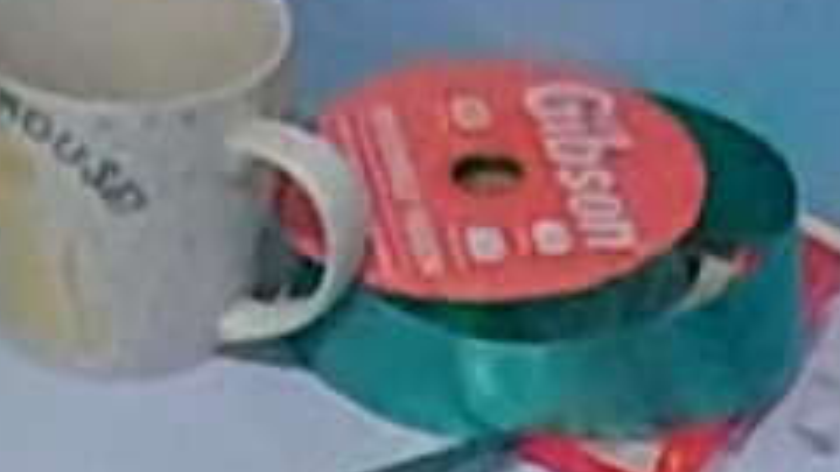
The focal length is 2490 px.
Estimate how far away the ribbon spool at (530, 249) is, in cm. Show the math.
Edge pixels: (259, 358), (800, 358)
Physical span ≈ 14.1 cm
Apparent span = 800 - 259 = 541 px
Depth = focal length * physical span / apparent span = 2490 * 14.1 / 541 = 64.9 cm
